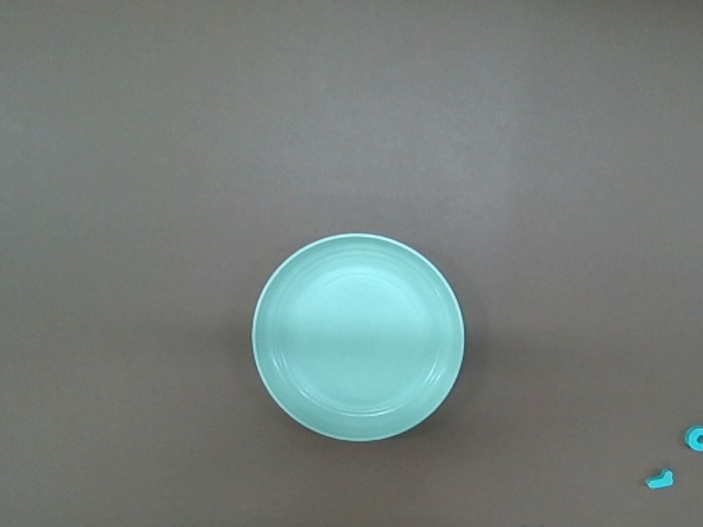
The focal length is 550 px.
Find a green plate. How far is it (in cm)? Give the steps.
Location: (357, 319)
Edge pixels: (284, 262), (432, 410)
Size in pixels = sqrt((432 - 284)^2 + (410 - 262)^2) = 209 px
Physical size: about 19.8 cm
Depth = focal length * physical size / size in pixels = 550 * 19.8 / 209 = 52.1 cm
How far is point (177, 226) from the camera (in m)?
0.518
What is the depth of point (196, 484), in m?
0.566
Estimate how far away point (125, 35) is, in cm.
48.7
